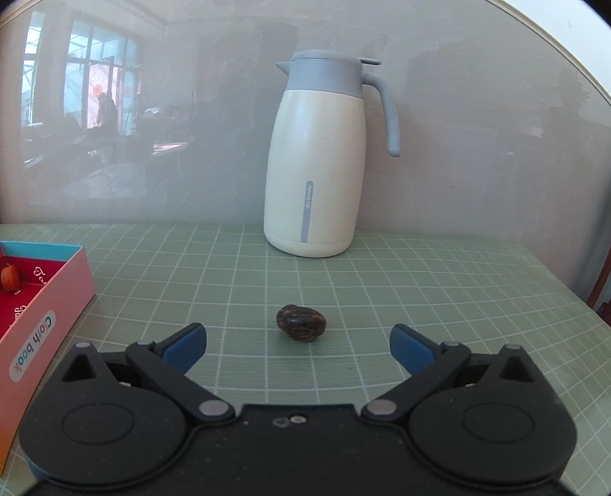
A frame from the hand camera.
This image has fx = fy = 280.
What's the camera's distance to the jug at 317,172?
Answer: 12.7 in.
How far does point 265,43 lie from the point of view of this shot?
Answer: 13.6 in.
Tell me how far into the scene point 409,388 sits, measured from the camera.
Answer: 2.5 in.
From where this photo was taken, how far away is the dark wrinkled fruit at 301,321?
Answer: 8.6 in.
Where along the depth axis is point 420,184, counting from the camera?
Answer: 18.3 in.
